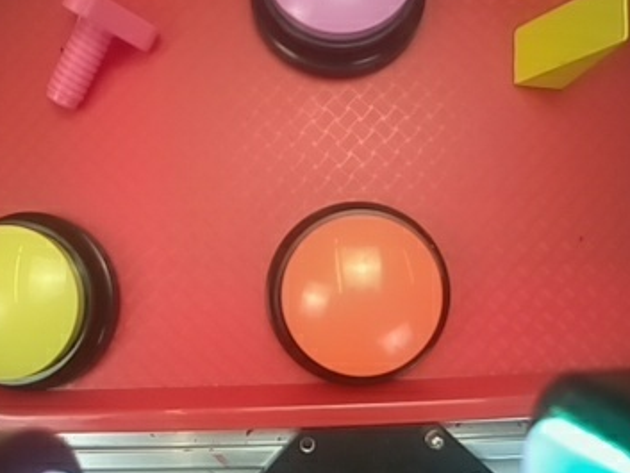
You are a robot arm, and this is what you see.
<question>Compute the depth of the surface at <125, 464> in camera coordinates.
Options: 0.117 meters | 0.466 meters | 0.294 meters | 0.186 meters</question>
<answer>0.294 meters</answer>
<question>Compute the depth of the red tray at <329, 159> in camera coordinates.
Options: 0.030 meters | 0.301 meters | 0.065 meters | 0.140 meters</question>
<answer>0.301 meters</answer>
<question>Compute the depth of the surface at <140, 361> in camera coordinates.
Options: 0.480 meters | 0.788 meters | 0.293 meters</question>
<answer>0.293 meters</answer>
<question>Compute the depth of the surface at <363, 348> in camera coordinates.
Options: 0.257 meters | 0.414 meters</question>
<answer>0.257 meters</answer>
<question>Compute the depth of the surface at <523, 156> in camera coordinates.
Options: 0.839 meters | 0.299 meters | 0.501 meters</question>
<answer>0.299 meters</answer>
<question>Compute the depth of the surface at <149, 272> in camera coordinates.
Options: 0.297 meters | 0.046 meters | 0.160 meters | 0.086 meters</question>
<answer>0.297 meters</answer>
